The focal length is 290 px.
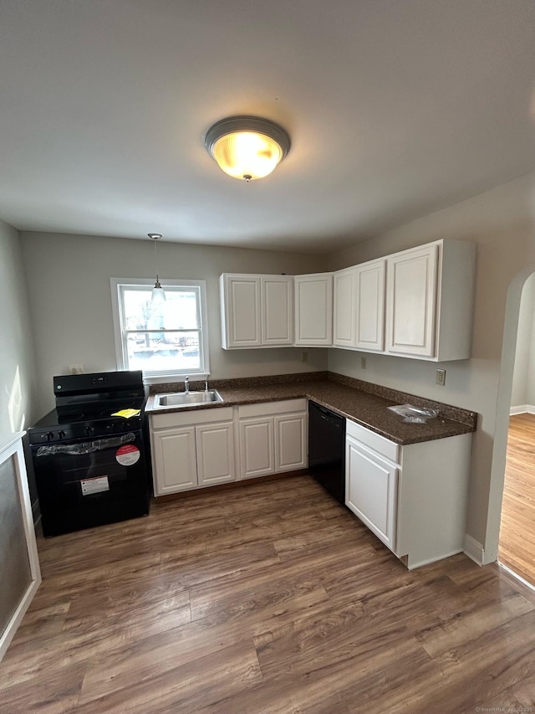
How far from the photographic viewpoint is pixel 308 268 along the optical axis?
3688mm

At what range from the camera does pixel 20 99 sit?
3.55ft

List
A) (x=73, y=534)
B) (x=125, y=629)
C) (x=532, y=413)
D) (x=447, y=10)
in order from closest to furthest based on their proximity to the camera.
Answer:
(x=447, y=10), (x=125, y=629), (x=73, y=534), (x=532, y=413)

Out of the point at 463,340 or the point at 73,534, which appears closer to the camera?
the point at 463,340

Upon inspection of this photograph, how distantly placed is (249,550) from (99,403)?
190cm

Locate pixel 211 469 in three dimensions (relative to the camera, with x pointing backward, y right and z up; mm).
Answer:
(-2834, -546, -1100)

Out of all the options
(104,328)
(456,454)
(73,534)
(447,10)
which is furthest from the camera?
(104,328)

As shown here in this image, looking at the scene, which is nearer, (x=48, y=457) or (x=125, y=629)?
(x=125, y=629)

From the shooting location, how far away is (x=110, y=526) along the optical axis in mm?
2438

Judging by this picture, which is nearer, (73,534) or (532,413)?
(73,534)

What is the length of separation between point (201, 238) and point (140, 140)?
1634 millimetres

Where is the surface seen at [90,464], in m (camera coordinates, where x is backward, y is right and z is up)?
(-2.35, -1.44, -0.87)

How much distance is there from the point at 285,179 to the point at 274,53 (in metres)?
0.81

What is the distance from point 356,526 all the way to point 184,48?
9.60 feet

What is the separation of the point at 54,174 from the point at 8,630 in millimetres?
2493

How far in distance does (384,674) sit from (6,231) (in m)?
3.83

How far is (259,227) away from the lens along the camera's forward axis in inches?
103

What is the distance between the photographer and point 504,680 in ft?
4.35

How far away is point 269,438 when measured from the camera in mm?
2992

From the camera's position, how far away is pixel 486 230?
1896mm

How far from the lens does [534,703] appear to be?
124cm

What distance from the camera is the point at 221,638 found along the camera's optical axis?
1.54 metres

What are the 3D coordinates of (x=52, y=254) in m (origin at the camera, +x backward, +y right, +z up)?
(-2.73, -2.04, 0.97)
